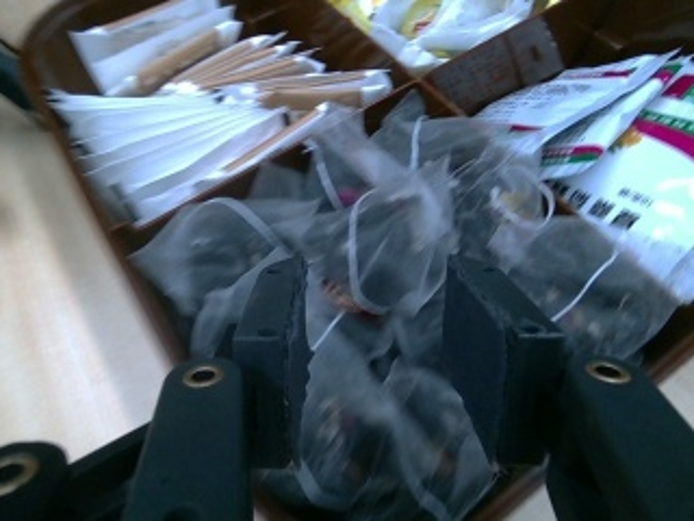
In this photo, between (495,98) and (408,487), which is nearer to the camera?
(408,487)

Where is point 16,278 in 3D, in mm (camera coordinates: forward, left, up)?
(205, 147, -8)

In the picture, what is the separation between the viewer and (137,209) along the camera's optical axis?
0.522 ft

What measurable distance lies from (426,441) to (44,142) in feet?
0.807

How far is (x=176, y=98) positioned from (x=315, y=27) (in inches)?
3.15

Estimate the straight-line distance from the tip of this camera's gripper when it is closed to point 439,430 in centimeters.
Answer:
4.0

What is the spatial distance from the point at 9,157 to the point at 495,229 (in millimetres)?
245

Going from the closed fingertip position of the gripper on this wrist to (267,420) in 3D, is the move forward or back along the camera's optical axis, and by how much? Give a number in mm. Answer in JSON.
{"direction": "back", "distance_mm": 41}

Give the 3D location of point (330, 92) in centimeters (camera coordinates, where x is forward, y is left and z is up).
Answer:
(17.9, 0.6, 6.4)

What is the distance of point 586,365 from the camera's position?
0.068 m

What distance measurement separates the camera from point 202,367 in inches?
2.70

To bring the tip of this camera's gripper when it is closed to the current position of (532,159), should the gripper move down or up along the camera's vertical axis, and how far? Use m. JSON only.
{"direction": "up", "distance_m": 0.040}

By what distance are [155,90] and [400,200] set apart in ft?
0.414

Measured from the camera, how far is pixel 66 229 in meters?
0.217

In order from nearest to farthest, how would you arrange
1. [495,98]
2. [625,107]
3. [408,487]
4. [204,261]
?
[408,487]
[204,261]
[625,107]
[495,98]

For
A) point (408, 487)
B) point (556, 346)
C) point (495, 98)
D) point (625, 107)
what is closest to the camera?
point (556, 346)

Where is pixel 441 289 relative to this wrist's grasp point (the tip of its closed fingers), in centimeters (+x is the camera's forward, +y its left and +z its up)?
(2.8, -2.2, -0.2)

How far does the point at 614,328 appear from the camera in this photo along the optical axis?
131mm

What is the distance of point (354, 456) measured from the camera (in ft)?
0.384

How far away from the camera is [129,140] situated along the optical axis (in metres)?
0.170

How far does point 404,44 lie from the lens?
202 millimetres

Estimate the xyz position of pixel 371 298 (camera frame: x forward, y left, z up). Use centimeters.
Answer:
(14.0, -0.7, -1.1)

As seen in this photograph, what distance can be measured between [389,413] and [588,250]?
7.5 cm

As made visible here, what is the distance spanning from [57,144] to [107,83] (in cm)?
5.2

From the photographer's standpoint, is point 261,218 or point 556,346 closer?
point 556,346

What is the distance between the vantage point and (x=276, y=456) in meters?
0.072

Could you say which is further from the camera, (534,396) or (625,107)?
(625,107)
